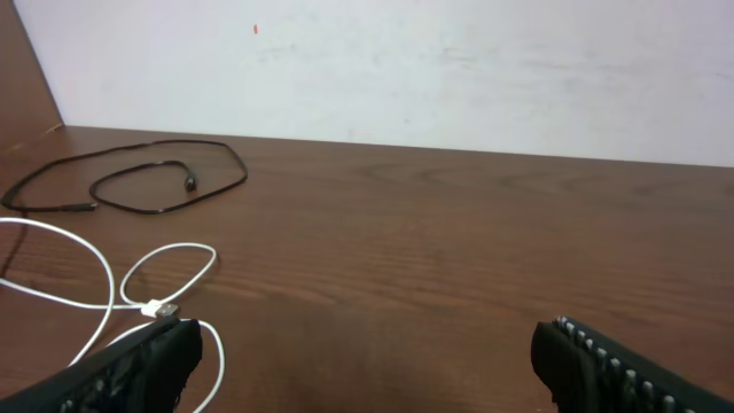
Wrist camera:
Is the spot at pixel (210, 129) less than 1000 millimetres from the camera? yes
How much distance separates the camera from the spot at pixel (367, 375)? Maybe 26.4 centimetres.
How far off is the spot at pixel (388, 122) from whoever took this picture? About 59.4 centimetres.
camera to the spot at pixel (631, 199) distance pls Around 50.0 centimetres.
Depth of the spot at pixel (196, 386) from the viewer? It's roughly 25.1 centimetres from the lens.
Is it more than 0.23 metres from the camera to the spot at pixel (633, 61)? yes
